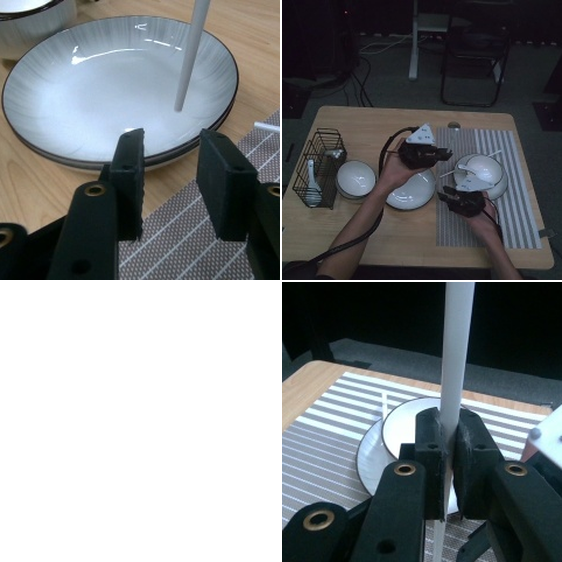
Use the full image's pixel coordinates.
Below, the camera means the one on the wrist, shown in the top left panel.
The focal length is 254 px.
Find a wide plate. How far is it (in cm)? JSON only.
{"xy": [92, 99], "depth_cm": 22.1}
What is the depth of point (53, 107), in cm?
21.3
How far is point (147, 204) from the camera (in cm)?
16.5
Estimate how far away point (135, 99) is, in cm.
21.8
